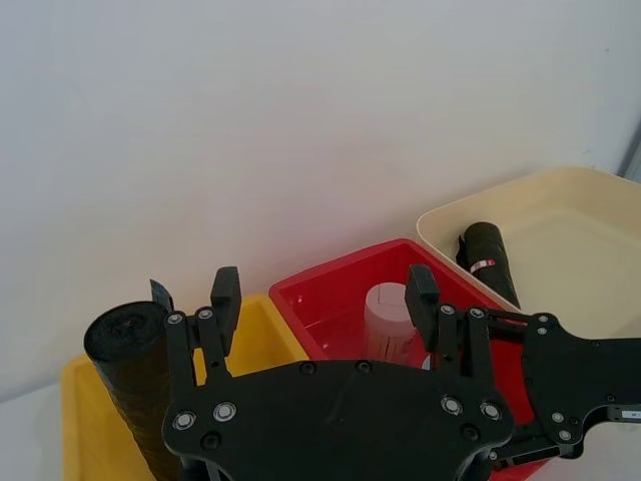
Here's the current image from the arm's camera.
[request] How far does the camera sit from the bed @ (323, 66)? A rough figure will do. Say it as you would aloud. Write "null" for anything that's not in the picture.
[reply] null
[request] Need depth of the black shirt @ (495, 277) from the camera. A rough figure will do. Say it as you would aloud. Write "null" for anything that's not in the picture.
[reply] null
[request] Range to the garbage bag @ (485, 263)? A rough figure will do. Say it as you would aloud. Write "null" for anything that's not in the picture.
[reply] Forty-nine centimetres.
